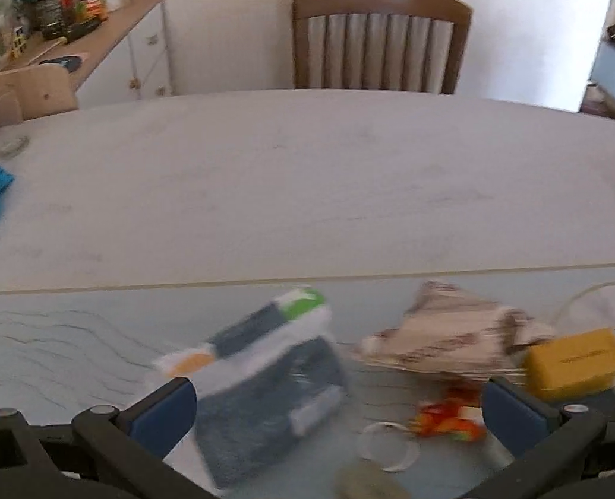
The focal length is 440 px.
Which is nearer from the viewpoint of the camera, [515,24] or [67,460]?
[67,460]

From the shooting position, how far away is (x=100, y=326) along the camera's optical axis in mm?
283

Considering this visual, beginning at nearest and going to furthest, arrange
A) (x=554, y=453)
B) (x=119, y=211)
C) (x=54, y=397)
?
(x=554, y=453), (x=54, y=397), (x=119, y=211)

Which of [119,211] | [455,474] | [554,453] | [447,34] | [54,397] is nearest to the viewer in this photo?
[554,453]

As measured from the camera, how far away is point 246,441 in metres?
0.200

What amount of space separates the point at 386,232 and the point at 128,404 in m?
0.228

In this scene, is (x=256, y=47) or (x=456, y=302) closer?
(x=456, y=302)

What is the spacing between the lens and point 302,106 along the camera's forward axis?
1.638 feet

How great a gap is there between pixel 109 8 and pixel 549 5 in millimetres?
1178

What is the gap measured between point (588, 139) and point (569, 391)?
1.336 ft

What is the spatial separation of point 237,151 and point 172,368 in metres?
0.296

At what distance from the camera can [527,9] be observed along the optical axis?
40.73 inches

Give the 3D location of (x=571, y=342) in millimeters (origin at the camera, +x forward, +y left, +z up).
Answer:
(231, -159, -55)

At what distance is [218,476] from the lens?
0.193 m

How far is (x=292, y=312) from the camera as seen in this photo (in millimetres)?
225

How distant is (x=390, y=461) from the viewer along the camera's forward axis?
21.7 cm

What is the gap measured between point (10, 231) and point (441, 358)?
0.387m

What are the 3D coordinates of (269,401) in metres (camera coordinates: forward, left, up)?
(0.211, 0.020, -0.075)

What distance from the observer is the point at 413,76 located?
1120 millimetres

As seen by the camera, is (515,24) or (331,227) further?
(515,24)

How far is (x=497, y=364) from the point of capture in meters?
0.207

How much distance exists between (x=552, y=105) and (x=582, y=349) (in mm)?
1335

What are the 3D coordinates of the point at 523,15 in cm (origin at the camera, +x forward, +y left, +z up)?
(105.0, -60.6, 69.3)
